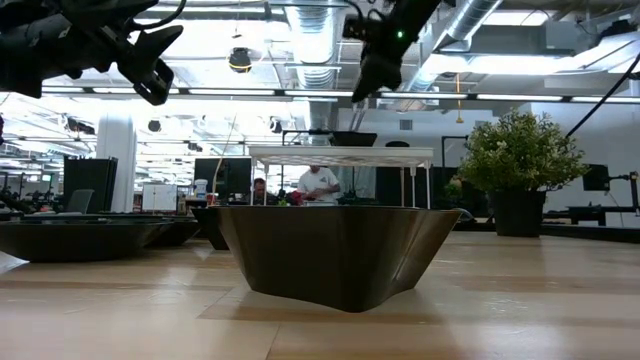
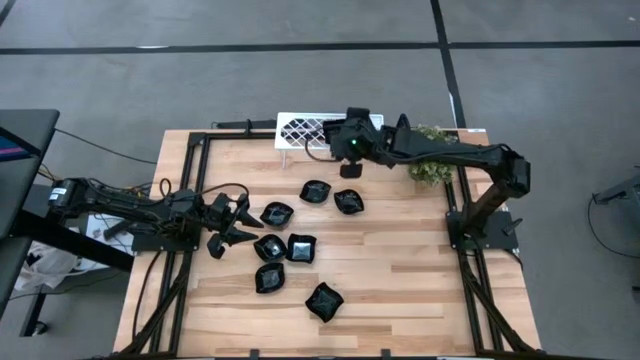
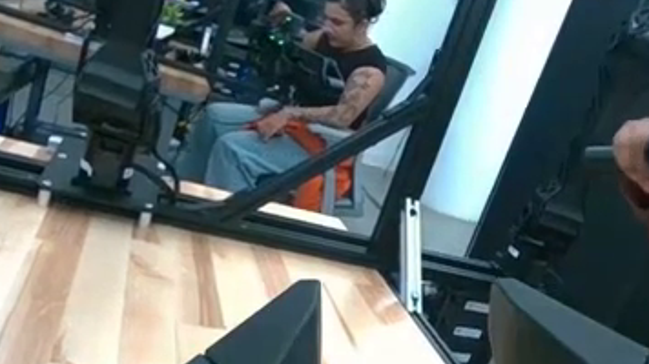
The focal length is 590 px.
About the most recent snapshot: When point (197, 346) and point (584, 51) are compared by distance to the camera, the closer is point (197, 346).
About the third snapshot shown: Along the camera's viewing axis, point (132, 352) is 44.0 cm out.
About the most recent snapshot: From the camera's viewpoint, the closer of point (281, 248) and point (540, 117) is point (281, 248).
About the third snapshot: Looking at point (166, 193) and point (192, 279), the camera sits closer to point (192, 279).
